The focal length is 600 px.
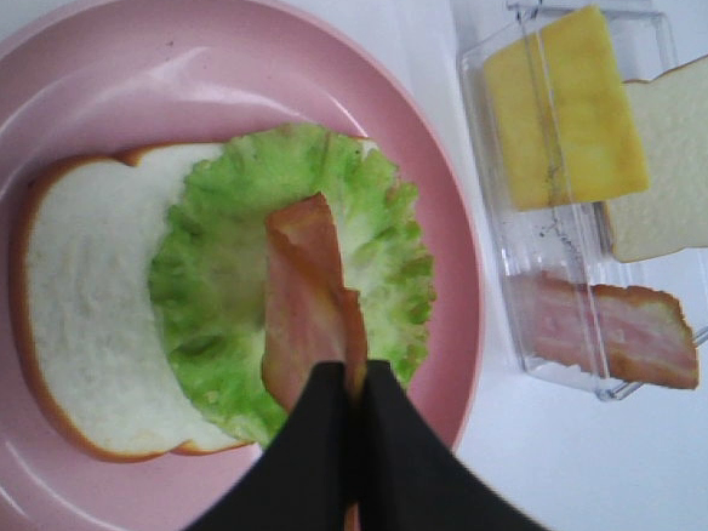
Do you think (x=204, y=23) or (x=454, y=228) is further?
(x=454, y=228)

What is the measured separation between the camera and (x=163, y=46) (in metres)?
0.20

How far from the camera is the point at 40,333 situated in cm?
16.6

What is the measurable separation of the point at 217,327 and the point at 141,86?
0.282ft

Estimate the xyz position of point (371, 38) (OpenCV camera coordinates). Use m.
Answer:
(0.008, -0.105, 0.275)

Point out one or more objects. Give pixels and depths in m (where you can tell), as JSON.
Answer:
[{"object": "lettuce", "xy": [216, 274], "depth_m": 0.189}, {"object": "bacon", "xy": [308, 286]}]

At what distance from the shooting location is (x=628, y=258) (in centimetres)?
36.4

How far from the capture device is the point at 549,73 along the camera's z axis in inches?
10.49

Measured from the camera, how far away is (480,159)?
1.029 feet

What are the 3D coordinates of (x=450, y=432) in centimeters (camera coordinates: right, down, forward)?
(3.9, 6.8, 24.9)

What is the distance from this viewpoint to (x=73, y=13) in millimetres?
167

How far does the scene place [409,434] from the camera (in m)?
0.09

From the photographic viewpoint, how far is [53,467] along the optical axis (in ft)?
0.60

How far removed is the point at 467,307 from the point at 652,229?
0.519 ft

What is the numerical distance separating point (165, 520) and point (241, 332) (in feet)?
0.22

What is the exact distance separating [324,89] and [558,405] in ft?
0.73

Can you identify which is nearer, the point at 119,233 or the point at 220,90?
the point at 119,233

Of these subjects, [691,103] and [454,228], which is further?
[691,103]
